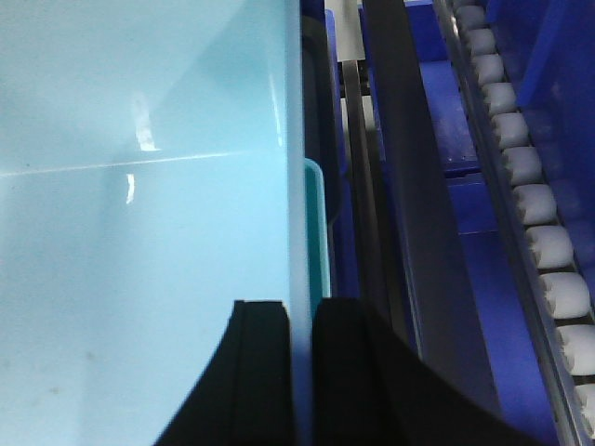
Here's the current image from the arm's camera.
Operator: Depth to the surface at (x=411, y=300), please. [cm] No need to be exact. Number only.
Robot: 29
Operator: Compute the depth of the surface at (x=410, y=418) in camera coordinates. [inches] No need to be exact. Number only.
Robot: 3
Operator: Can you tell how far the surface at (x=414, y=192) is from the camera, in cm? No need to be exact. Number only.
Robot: 32
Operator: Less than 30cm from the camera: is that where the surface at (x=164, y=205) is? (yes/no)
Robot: Yes
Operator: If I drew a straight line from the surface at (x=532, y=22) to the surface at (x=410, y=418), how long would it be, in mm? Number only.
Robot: 360
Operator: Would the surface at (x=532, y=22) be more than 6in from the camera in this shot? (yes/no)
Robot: Yes
